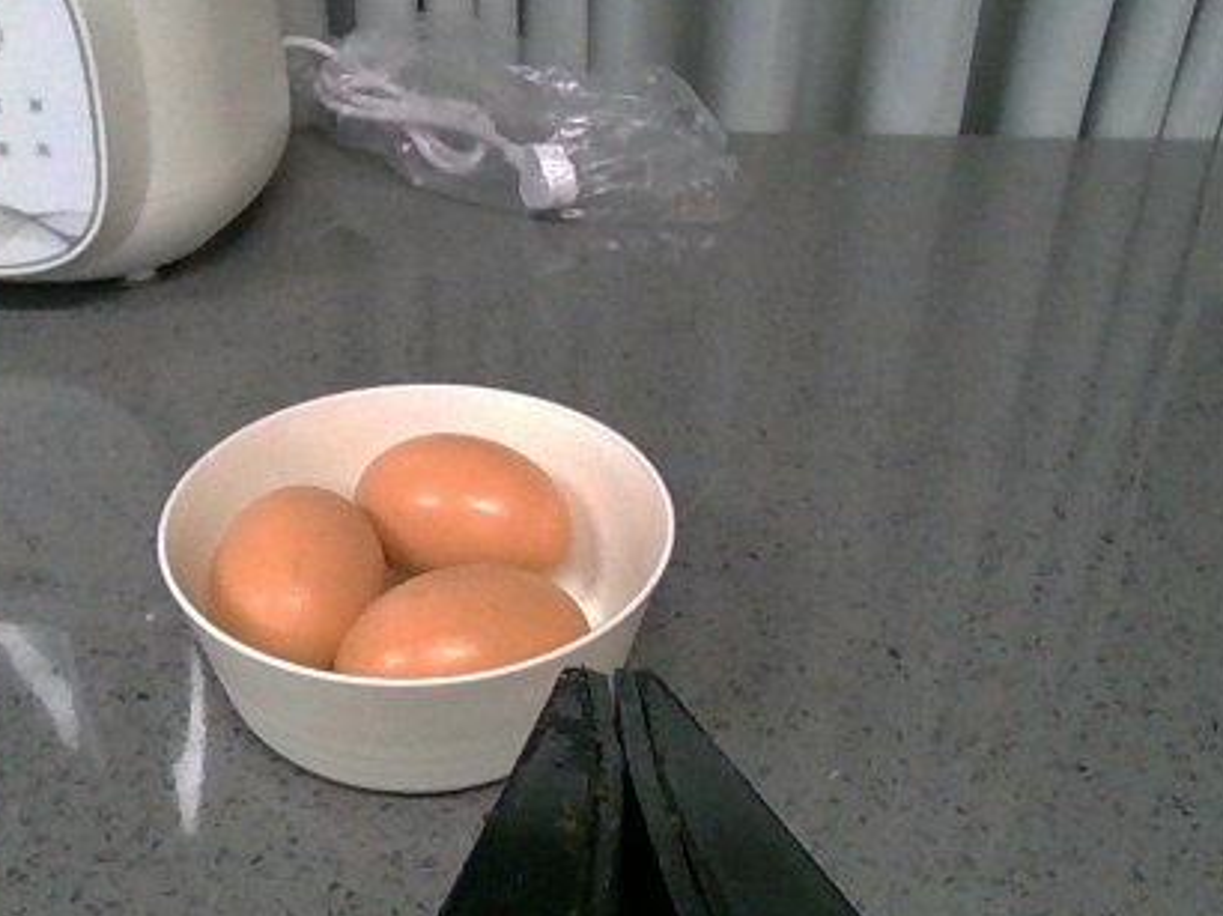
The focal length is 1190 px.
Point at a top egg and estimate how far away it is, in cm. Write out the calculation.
Position in the image: (451, 496)
Endpoints: (356, 502), (565, 502)
Span in pixels = 565 − 356 = 209 px
Real span ≈ 5.3 cm
Depth = focal length × real span / span in pixels = 1190 × 5.3 / 209 = 30.2 cm
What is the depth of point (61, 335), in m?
0.464
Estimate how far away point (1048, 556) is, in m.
0.338
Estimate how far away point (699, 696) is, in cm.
29.1
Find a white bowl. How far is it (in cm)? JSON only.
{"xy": [398, 735], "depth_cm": 23.8}
